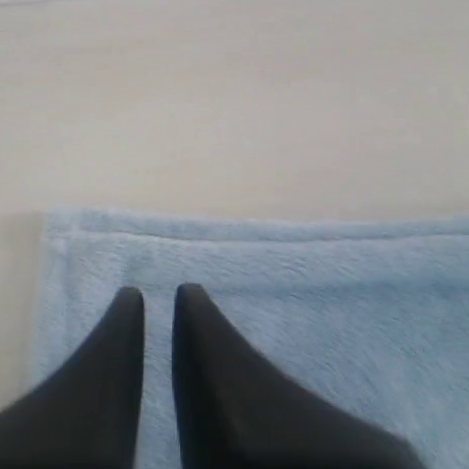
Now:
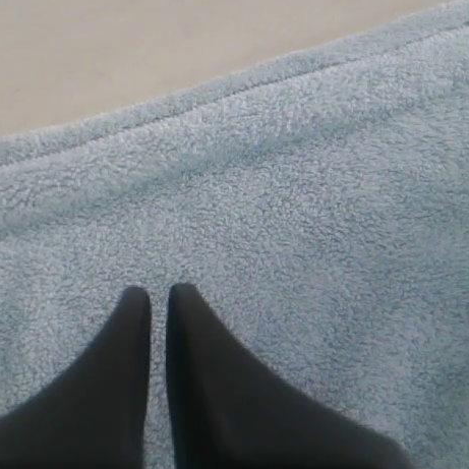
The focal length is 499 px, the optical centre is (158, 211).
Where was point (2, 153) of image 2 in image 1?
[251, 232]
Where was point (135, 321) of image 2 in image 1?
on the gripper
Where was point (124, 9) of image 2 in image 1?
[359, 145]
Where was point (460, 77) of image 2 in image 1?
out of view
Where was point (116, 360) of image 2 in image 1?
on the gripper
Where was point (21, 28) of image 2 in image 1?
[277, 141]
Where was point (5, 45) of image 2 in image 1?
[263, 150]
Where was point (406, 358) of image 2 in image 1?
out of view
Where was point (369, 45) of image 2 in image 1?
out of view
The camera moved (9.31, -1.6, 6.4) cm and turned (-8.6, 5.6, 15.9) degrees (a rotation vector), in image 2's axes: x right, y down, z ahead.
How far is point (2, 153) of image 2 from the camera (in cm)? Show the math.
In image 1: (251, 232)
Lens distortion: small
Without the rotation = (251, 232) rotated by (8.6, -5.6, -15.9) degrees = (194, 138)
Parallax in x = 194 − 2 = 192 px
Pixels from centre = 194 − 158 = 36 px
Depth = (focal length × move right − pixels from centre × move ahead) ÷ parallax = (499 × 9.31 − 36 × 6.4) ÷ 192 = (4645.69 − 230.4) ÷ 192 = 4415.29 ÷ 192 = 23.0 cm
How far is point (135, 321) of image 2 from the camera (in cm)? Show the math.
In image 1: it moves with the camera, so can't triangulate
Depth by eye ≈ 9.5 cm
